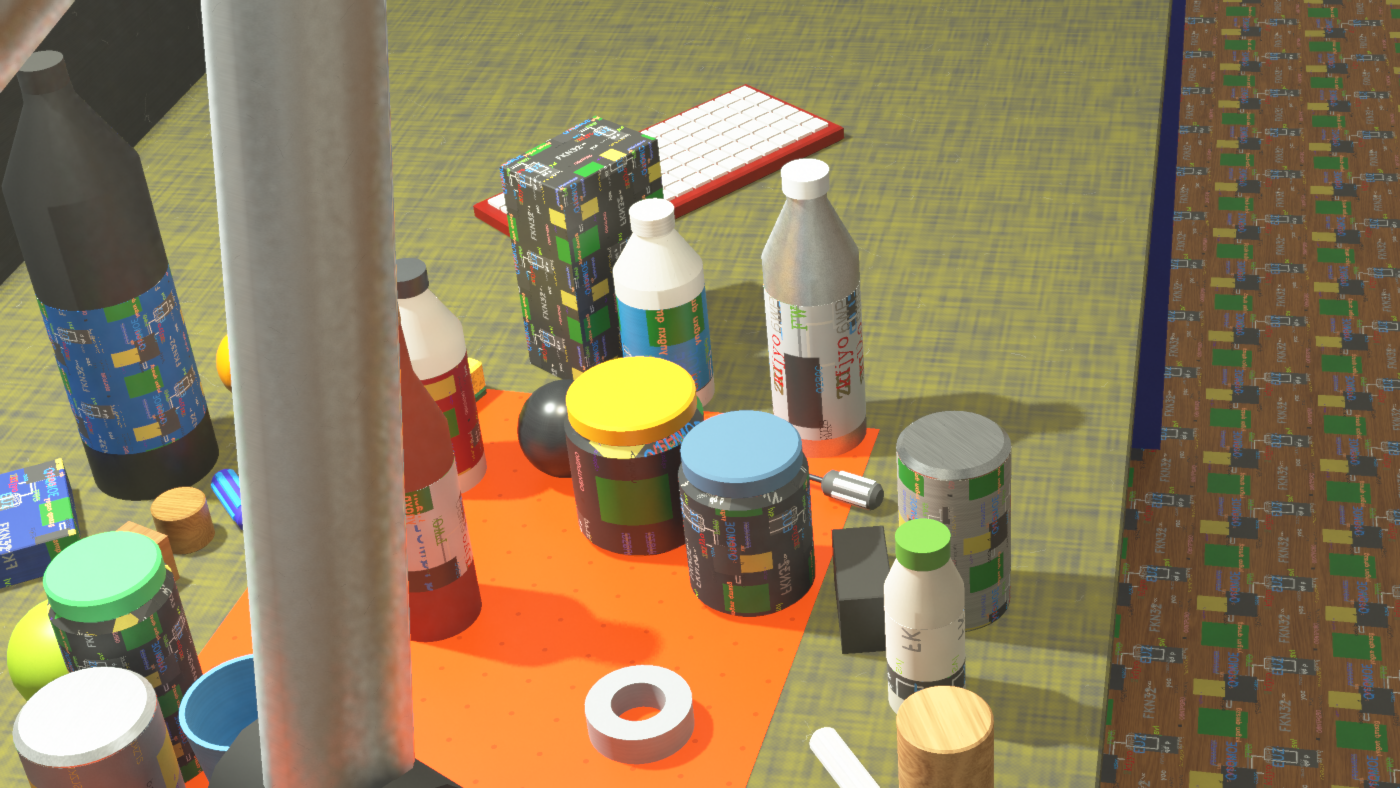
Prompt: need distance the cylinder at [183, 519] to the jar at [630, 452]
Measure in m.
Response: About 0.31 meters

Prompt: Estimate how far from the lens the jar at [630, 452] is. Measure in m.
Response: About 1.23 meters

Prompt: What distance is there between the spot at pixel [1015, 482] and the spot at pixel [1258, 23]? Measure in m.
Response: About 2.70 meters

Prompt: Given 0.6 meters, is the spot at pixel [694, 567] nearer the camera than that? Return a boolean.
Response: False

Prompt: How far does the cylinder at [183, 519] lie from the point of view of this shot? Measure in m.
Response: About 1.31 meters

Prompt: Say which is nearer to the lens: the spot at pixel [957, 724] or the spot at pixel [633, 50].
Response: The spot at pixel [957, 724]

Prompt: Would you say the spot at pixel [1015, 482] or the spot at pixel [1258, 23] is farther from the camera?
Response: The spot at pixel [1258, 23]

